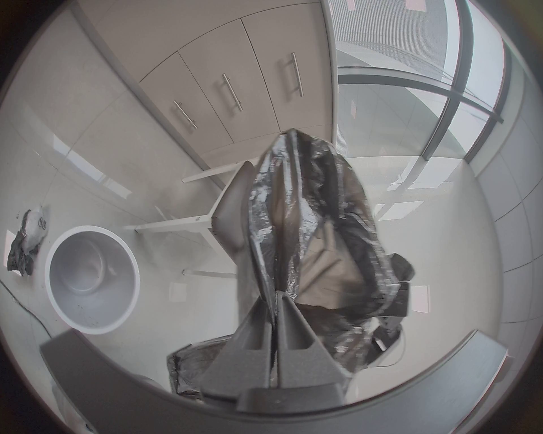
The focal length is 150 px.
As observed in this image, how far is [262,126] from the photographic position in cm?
55.3

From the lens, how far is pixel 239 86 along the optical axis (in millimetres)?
395

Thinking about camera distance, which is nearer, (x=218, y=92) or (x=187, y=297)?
(x=218, y=92)

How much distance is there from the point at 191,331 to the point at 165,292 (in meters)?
0.32

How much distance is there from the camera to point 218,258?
3.293ft

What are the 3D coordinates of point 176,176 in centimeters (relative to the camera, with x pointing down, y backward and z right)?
(-21.6, -68.1, -50.0)

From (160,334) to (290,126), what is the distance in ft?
3.61

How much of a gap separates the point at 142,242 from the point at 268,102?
0.74 meters

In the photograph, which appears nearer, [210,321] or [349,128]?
[210,321]

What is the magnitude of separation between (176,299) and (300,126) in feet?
3.27

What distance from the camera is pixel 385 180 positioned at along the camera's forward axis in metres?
1.20

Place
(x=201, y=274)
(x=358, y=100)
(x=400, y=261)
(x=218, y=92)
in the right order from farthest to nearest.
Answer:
(x=358, y=100) → (x=201, y=274) → (x=218, y=92) → (x=400, y=261)

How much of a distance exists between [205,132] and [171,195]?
1.153ft

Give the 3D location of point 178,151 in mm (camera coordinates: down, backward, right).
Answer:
(-364, -686, -510)

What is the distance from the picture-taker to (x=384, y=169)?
1.21 m

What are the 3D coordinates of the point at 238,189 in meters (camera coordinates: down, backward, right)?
(-0.085, -0.436, -0.100)

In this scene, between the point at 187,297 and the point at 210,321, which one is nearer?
the point at 187,297

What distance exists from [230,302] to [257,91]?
1.35 metres

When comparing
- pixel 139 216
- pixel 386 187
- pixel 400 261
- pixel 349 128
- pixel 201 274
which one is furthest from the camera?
pixel 386 187

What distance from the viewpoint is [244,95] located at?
0.43 m

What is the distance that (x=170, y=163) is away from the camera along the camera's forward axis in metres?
0.64

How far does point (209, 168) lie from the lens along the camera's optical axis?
2.807 ft

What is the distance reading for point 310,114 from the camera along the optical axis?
485mm
